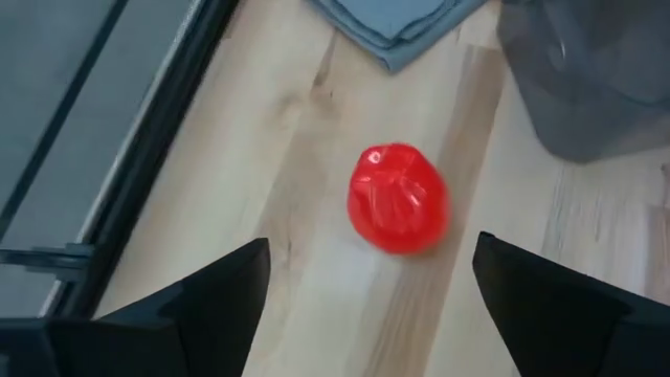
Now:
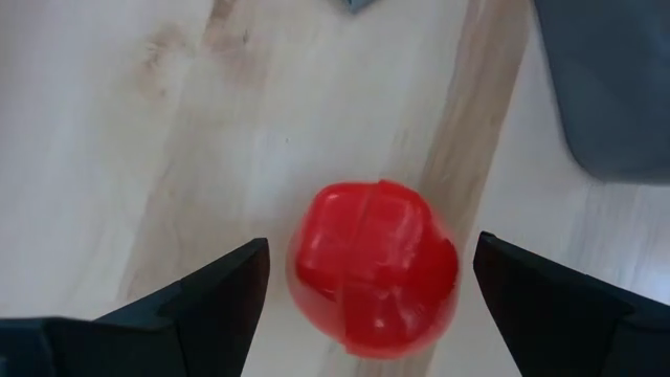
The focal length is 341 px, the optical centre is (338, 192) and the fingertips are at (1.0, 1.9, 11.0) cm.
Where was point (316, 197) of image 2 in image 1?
[361, 159]
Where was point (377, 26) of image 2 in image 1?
[407, 81]
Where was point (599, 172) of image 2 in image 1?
[562, 153]
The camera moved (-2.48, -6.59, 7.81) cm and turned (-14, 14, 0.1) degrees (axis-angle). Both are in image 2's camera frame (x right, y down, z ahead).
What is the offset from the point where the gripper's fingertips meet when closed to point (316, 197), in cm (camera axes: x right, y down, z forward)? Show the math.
Same point in image 1: (361, 159)
Lens distortion: small
With the camera's turn undone = (361, 159) rotated by (14, -14, -0.1) degrees = (275, 70)
Shift in y = 70 - 197 = -127 px
Pixels from centre = 70 - 192 = -122 px
Depth = (focal length * move down - pixels from centre * move ahead) / shift = (341 * (-6.59) - (-122) * 7.81) / (-127) = (-2247.19 - (-952.82)) / (-127) = -1294.37 / (-127) = 10.2 cm
Right of the camera = (x - centre x) * depth / focal length = (316 - 338) * 10.2 / 341 = -0.7 cm
Down from the camera = (y - centre y) * depth / focal length = (197 - 192) * 10.2 / 341 = 0.1 cm
From the fingertips = (right, down, depth) - fingertips = (-0.7, 0.1, 10.2) - (1.0, 1.9, 11.0) = (-1.7, -1.8, -0.8) cm
Between the fingers? no
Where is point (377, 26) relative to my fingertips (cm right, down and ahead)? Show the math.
Same point in image 1: (407, 81)
Lens distortion: small
With the camera's turn undone = (407, 81) rotated by (14, -14, -0.1) degrees = (325, -18)
Shift in x = 325 - 377 = -52 px
Pixels from centre = 325 - 338 = -13 px
Depth = (focal length * move right - pixels from centre * move ahead) / shift = (341 * (-2.48) - (-13) * 7.81) / (-52) = (-845.68 - (-101.53)) / (-52) = -744.15 / (-52) = 14.3 cm
Right of the camera = (x - centre x) * depth / focal length = (377 - 338) * 14.3 / 341 = 1.6 cm
Down from the camera = (y - centre y) * depth / focal length = (26 - 192) * 14.3 / 341 = -7.0 cm
From the fingertips = (right, down, depth) - fingertips = (1.6, -7.0, 14.3) - (1.0, 1.9, 11.0) = (0.6, -8.9, 3.3) cm
Between the fingers? no
